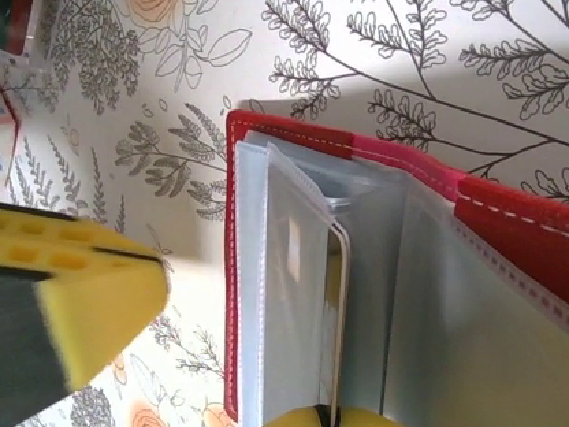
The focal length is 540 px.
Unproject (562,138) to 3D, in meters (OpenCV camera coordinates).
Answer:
(0.052, -0.014, 0.097)

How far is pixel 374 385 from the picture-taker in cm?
9.3

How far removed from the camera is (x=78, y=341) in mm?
147

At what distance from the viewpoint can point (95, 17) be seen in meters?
0.212

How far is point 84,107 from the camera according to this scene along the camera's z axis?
9.04 inches

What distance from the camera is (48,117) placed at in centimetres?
25.6

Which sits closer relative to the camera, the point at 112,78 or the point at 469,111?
the point at 469,111

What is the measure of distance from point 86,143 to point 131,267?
0.093 metres

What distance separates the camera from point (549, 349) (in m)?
0.064

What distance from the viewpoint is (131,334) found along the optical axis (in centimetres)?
16.3

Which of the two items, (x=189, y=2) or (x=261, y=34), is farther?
(x=189, y=2)

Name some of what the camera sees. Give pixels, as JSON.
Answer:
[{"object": "credit card", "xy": [335, 303]}]

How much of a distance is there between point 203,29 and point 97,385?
18.4 centimetres

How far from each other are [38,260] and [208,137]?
0.201ft

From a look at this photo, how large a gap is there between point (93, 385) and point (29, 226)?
0.422ft

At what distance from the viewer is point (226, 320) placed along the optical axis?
17.7 cm

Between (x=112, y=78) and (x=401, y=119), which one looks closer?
(x=401, y=119)

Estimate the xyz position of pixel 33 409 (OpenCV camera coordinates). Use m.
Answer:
(-0.069, 0.054, 0.150)
